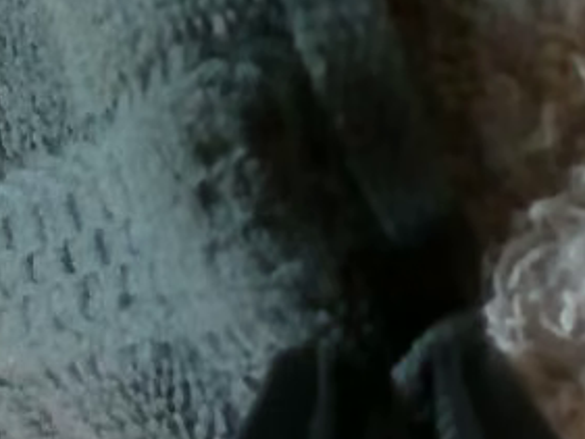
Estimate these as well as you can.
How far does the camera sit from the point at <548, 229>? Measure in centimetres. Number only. 10.6
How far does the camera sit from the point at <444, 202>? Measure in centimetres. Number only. 11.1
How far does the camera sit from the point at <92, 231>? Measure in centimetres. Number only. 13.7
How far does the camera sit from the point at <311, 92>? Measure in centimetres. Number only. 11.1
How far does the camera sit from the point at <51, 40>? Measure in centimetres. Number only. 13.4
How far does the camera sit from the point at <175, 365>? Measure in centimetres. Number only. 13.4
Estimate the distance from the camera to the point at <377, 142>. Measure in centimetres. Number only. 11.1
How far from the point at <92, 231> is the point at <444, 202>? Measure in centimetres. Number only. 4.3
